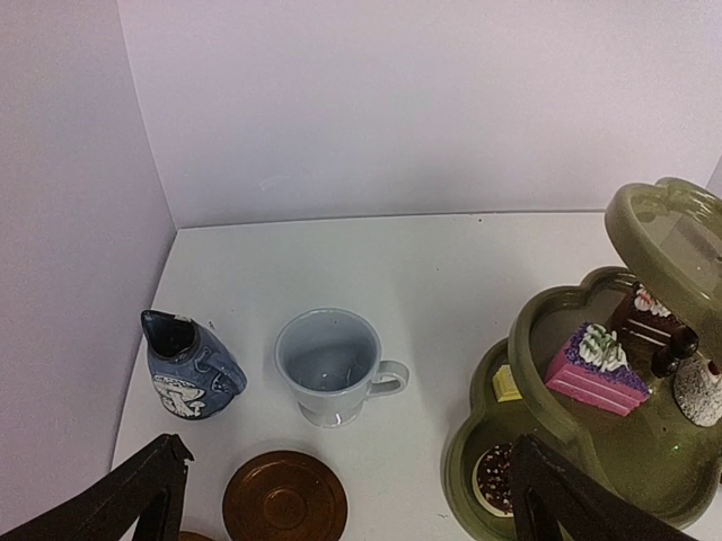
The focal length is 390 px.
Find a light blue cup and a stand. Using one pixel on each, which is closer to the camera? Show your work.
Light blue cup: pixel (327, 365), depth ≈ 36.2 cm
Stand: pixel (542, 337), depth ≈ 25.8 cm
Compare the depths: 25.8 < 36.2
Closer to the camera: stand
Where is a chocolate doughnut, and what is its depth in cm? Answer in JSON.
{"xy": [496, 478], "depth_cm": 27.9}
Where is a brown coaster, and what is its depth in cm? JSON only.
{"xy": [285, 497], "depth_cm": 29.2}
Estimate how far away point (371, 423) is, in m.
0.355
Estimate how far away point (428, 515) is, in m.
0.285
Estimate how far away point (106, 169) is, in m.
0.369
